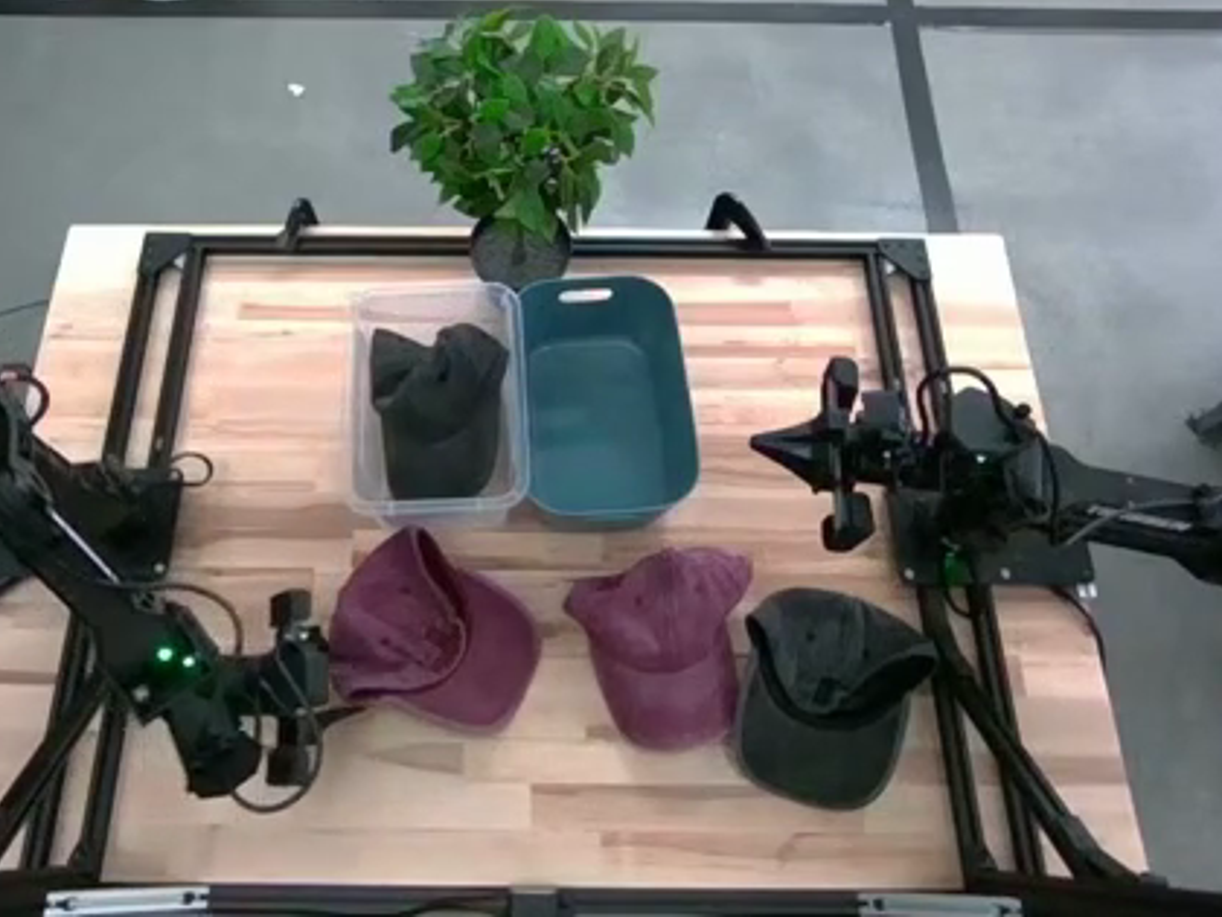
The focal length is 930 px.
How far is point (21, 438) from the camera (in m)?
0.683
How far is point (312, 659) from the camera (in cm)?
83.3
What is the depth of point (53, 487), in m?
0.831
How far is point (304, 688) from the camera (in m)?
0.821
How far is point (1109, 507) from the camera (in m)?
0.845
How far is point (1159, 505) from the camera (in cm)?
84.1
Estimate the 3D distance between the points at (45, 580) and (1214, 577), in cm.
105.2
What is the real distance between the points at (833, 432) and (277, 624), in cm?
57.0
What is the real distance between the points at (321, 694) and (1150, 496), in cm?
77.6
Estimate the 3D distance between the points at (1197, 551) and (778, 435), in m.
0.415
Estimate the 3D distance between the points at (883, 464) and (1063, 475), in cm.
18.1
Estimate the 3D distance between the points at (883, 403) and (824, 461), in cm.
7.6
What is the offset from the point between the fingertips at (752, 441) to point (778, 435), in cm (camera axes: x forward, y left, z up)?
-0.7, -2.3, 0.6
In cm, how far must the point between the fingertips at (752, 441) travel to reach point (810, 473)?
6.4
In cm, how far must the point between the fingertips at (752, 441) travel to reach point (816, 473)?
6.7
